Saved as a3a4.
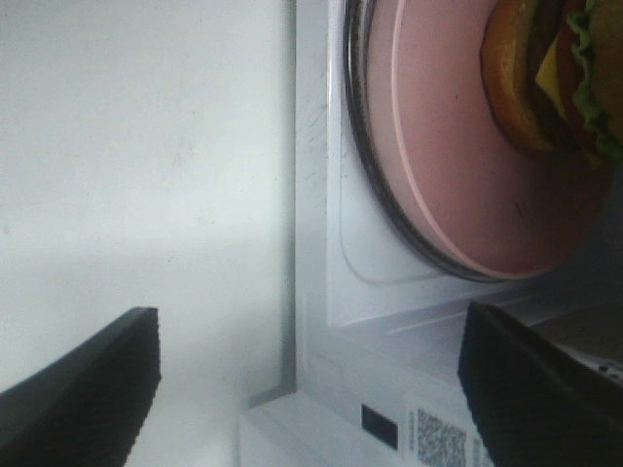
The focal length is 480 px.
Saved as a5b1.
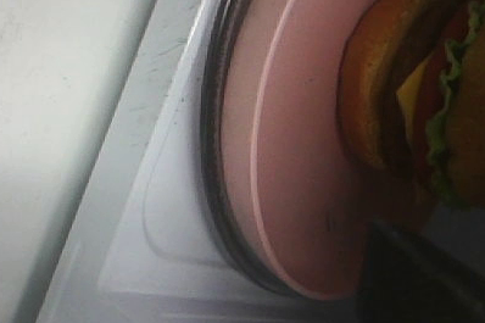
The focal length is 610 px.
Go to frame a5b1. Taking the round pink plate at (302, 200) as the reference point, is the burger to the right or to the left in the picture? right
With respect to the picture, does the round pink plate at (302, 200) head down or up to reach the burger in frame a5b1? up
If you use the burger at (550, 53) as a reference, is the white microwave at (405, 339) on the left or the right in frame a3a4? left
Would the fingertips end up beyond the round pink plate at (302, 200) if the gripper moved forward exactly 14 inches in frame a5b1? yes
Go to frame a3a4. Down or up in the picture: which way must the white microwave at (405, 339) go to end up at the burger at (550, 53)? up
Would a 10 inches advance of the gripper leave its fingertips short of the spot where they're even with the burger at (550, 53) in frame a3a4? no
